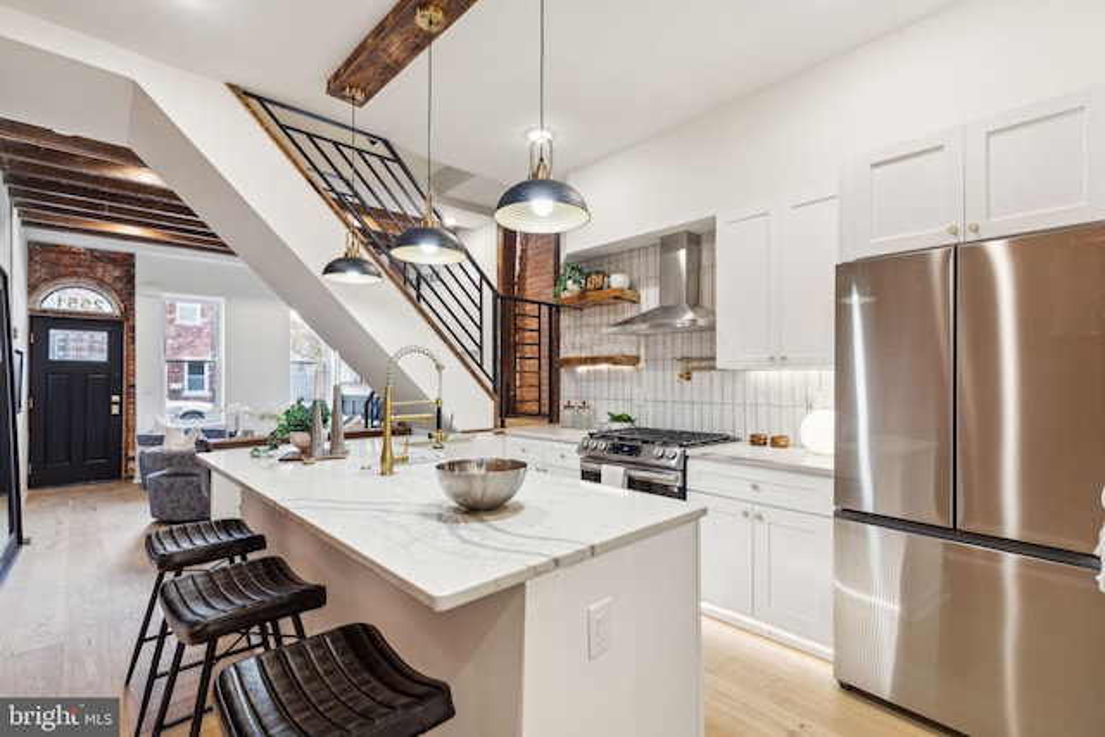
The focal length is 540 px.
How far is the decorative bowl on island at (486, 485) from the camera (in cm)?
161.4
